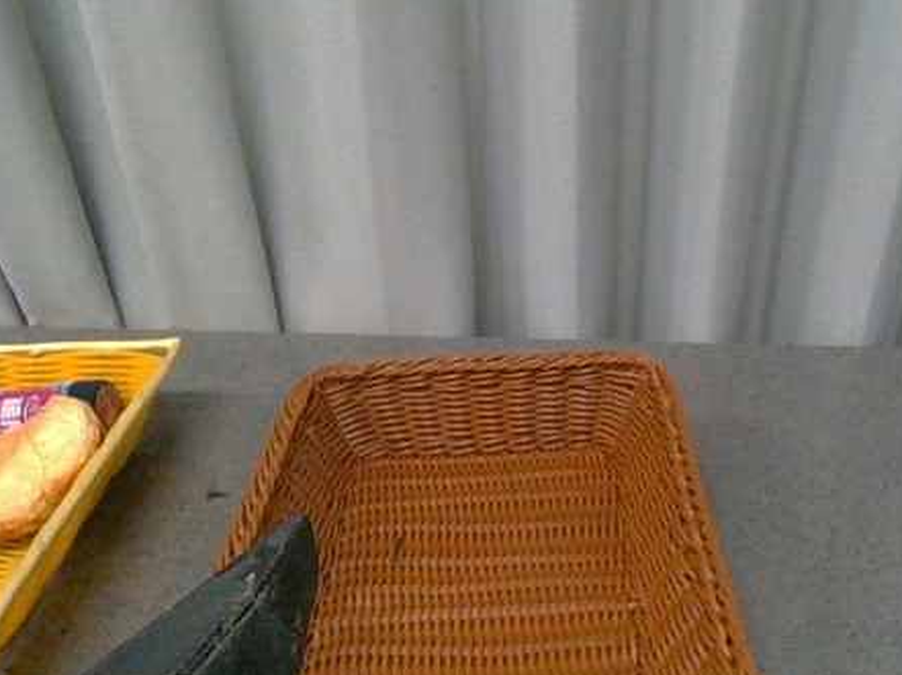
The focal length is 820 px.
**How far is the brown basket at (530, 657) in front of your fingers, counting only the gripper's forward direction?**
around 201 millimetres

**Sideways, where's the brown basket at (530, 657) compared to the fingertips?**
left by 28 millimetres

